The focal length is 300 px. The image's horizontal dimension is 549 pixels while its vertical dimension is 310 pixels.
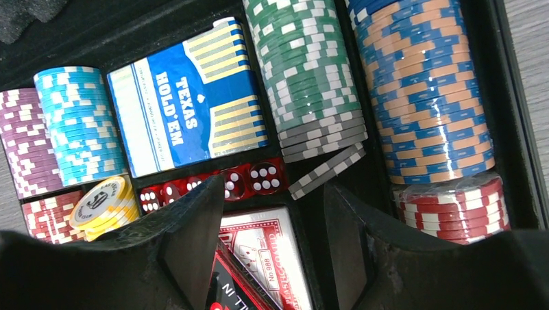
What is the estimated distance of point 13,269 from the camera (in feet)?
0.118

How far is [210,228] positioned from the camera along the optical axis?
122 mm

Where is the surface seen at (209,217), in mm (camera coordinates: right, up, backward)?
(-26, -25, -119)

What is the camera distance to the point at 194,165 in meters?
0.171

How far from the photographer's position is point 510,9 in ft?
0.428

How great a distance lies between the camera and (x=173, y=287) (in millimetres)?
80

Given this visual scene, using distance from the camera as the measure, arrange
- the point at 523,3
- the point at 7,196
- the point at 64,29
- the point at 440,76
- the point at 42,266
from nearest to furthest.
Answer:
the point at 42,266
the point at 440,76
the point at 523,3
the point at 64,29
the point at 7,196

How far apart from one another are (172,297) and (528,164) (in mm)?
128

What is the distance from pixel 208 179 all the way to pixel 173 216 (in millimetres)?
47

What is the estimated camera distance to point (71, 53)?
0.165 metres

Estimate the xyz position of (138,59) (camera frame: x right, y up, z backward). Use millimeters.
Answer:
(-79, 55, -171)

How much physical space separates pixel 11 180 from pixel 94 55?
18.8 centimetres

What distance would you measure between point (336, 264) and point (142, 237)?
7.3cm

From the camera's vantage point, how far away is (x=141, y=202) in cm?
18.4

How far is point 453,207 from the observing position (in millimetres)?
105

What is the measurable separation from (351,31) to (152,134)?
0.120 m

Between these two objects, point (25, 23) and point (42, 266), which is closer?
point (42, 266)

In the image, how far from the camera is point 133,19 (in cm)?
15.4

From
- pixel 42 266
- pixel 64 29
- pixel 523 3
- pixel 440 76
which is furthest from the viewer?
pixel 64 29

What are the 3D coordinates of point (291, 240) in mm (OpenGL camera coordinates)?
(9, -44, -152)

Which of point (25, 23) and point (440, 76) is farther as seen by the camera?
point (25, 23)

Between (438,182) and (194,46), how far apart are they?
5.14 inches

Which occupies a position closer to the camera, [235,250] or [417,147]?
[417,147]
